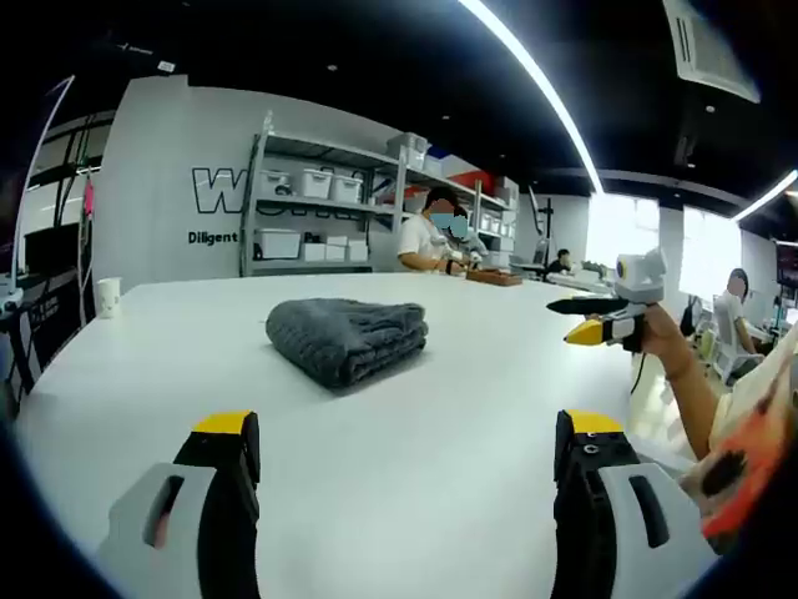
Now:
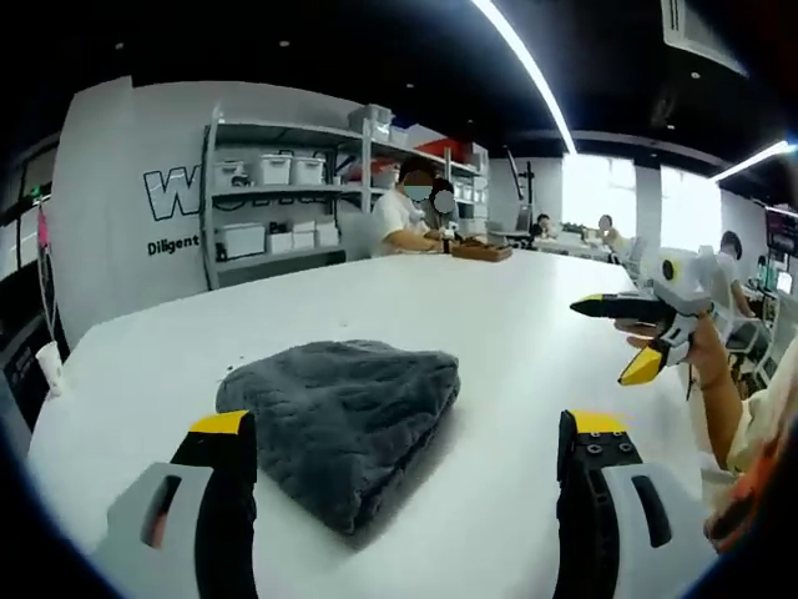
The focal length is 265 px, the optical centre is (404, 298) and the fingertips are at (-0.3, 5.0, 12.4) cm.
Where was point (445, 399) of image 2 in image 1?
[413, 328]
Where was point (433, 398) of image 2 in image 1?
[403, 324]
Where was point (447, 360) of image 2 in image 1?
[416, 306]
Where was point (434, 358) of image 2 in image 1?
[409, 305]
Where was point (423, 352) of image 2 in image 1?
[405, 304]
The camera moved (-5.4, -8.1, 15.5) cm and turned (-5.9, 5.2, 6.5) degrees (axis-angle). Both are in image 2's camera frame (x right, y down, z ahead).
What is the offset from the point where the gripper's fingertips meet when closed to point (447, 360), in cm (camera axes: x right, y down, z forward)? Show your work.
Match in image 1: (416, 306)
Lens distortion: small
Without the rotation = (416, 306) rotated by (5.9, -5.2, -6.5) degrees = (391, 279)
Parallax in y = 279 - 360 = -81 px
Pixels from centre = 279 - 298 = -19 px
Depth = (focal length · move down - pixels from centre · move ahead) / parallax = (265 · (-8.1) - (-19) · 15.5) / (-81) = (-2146.5 - (-294.5)) / (-81) = -1852 / (-81) = 22.9 cm
Right of the camera = (x - centre x) · depth / focal length = (447 - 404) · 22.9 / 265 = 3.7 cm
Down from the camera = (y - centre y) · depth / focal length = (360 - 298) · 22.9 / 265 = 5.4 cm
From the fingertips = (right, down, depth) - fingertips = (3.7, 5.4, 22.9) - (-0.3, 5.0, 12.4) = (4.0, 0.4, 10.5) cm
Between the fingers? no
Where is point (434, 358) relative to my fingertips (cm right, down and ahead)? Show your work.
Match in image 1: (409, 305)
Lens distortion: small
Without the rotation = (409, 305) rotated by (5.9, -5.2, -6.5) degrees = (384, 278)
Parallax in y = 278 - 358 = -80 px
Pixels from centre = 278 - 298 = -20 px
Depth = (focal length · move down - pixels from centre · move ahead) / parallax = (265 · (-8.1) - (-20) · 15.5) / (-80) = (-2146.5 - (-310)) / (-80) = -1836.5 / (-80) = 23.0 cm
Right of the camera = (x - centre x) · depth / focal length = (434 - 404) · 23.0 / 265 = 2.6 cm
Down from the camera = (y - centre y) · depth / focal length = (358 - 298) · 23.0 / 265 = 5.2 cm
From the fingertips = (right, down, depth) - fingertips = (2.6, 5.2, 23.0) - (-0.3, 5.0, 12.4) = (2.9, 0.2, 10.6) cm
Between the fingers? no
